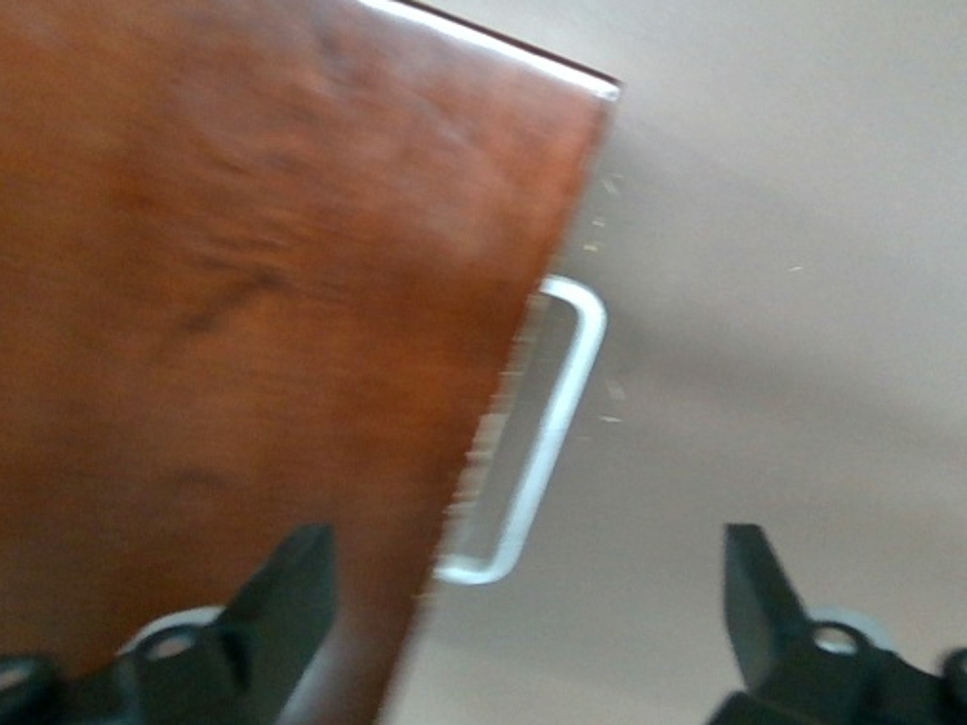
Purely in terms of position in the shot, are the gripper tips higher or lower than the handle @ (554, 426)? Lower.
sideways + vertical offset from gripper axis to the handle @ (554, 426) 0.006 m to the left / 0.076 m down.
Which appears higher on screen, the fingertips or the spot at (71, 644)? The fingertips.
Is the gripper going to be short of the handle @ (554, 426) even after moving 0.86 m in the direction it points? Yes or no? No.
